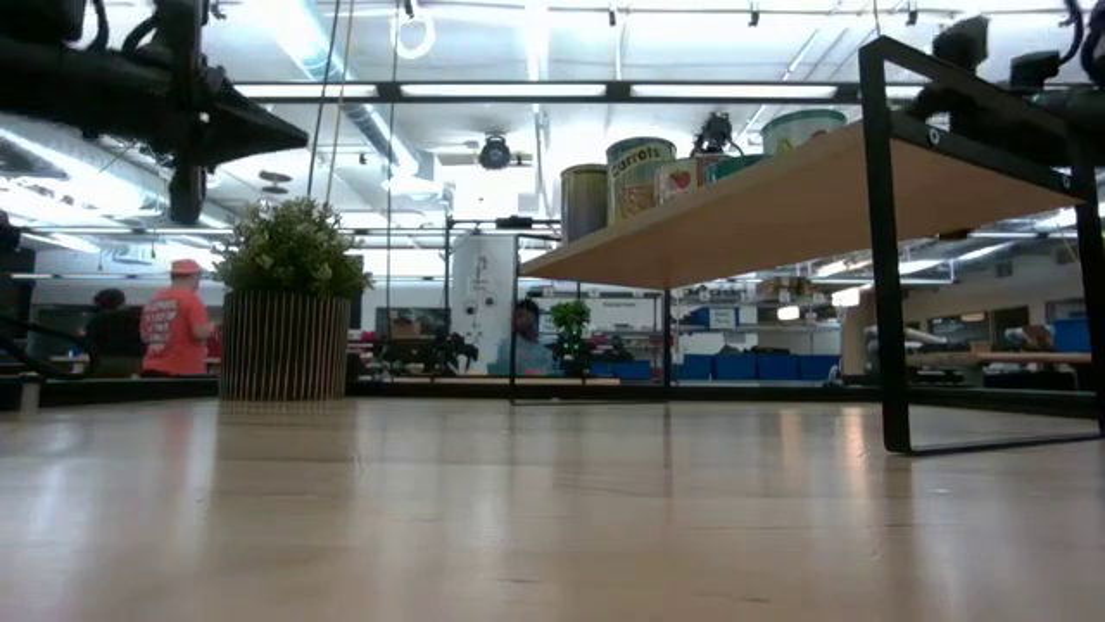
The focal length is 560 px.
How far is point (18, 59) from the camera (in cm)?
37.4
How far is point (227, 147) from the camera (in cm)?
44.2
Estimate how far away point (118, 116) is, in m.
0.41
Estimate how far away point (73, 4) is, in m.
0.40
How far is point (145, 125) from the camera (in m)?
0.41
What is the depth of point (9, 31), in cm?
37.8
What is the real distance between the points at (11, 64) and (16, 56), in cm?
0.7
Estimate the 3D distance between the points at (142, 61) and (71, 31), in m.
0.05
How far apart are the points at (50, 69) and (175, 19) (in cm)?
9.5
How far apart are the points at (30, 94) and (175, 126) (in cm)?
8.8
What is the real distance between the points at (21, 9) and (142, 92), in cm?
8.6
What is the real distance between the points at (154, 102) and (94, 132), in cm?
5.0
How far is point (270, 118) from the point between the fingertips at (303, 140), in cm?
2.9
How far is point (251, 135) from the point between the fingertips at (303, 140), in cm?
3.9
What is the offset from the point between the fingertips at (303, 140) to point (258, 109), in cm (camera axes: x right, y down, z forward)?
-2.8, -1.9, -2.0
